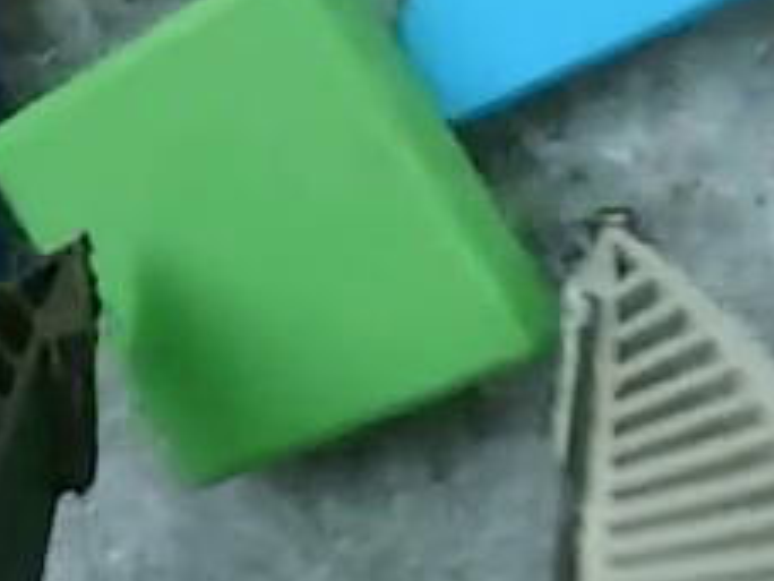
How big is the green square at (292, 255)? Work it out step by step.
True span ≈ 3.4 cm
Opposite edges: (152, 31), (390, 411)
Span in the image = √((390 − 152)² + (411 − 31)²) = 448 px
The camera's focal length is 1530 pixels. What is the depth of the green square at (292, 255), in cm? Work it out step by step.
Distance from the camera = focal length × true span / span in the image = 1530 × 3.4 / 448 = 11.6 cm
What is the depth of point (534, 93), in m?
0.118
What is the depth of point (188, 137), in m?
0.118
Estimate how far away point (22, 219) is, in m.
0.127
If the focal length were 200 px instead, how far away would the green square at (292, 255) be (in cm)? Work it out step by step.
Distance from the camera = focal length × true span / span in the image = 200 × 3.4 / 448 = 1.5 cm
